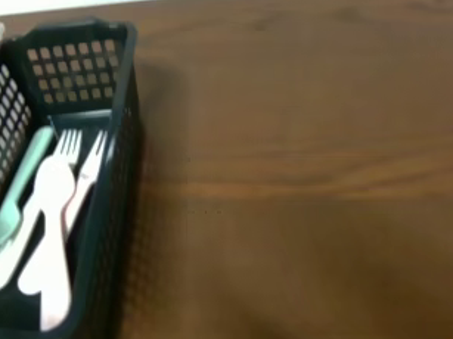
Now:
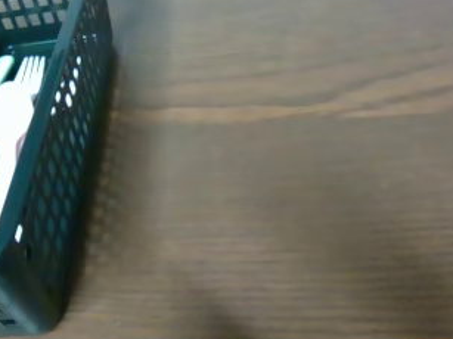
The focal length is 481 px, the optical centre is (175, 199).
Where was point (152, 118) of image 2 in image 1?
[176, 191]
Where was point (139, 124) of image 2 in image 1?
[164, 196]
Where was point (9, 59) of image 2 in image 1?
[50, 130]
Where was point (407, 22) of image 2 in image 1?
[394, 111]
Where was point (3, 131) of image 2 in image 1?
[50, 200]
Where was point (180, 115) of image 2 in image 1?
[200, 190]
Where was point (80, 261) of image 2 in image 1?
[118, 319]
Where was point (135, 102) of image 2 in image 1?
[160, 175]
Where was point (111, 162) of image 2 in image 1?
[141, 231]
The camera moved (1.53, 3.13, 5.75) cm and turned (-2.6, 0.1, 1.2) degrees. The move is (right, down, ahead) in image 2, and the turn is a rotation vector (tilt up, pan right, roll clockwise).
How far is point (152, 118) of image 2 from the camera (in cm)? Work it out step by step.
Same point in image 1: (176, 191)
Lens distortion: small
Corrected for the turn = (176, 191) rotated by (2.6, -0.1, -1.2) degrees = (175, 169)
Parallax in y = 169 - 118 = 51 px
Pixels from centre = 169 - 199 = -30 px
Depth = (focal length · move down - pixels from centre · move ahead) / parallax = (481 · 3.13 - (-30) · 5.75) / 51 = (1505.53 - (-172.5)) / 51 = 1678.03 / 51 = 32.9 cm
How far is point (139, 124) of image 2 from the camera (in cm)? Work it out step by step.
Same point in image 1: (164, 196)
Lens distortion: small
Corrected for the turn = (164, 196) rotated by (2.6, -0.1, -1.2) degrees = (163, 174)
Parallax in y = 174 - 124 = 50 px
Pixels from centre = 174 - 199 = -25 px
Depth = (focal length · move down - pixels from centre · move ahead) / parallax = (481 · 3.13 - (-25) · 5.75) / 50 = (1505.53 - (-143.75)) / 50 = 1649.28 / 50 = 33.0 cm
